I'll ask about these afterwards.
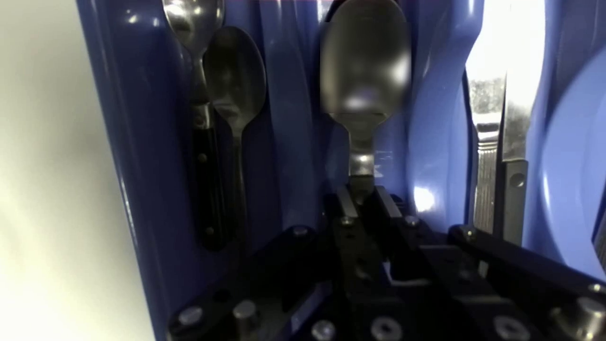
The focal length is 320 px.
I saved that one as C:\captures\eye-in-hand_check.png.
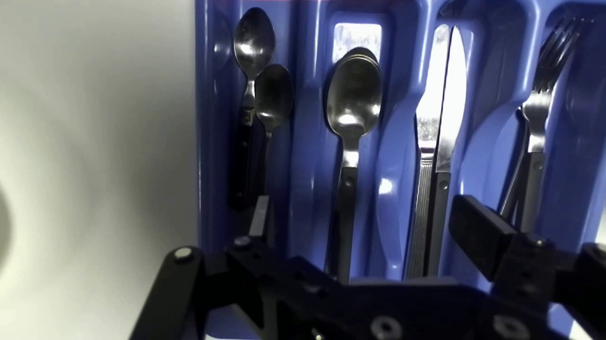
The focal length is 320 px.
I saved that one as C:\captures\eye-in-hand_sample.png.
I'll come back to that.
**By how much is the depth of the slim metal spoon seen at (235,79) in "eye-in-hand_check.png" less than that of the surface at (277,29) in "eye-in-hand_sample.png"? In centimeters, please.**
8 cm

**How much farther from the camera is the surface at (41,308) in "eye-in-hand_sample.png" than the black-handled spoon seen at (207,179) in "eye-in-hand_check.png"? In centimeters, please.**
12 cm

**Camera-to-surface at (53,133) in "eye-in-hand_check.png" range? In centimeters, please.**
around 17 cm

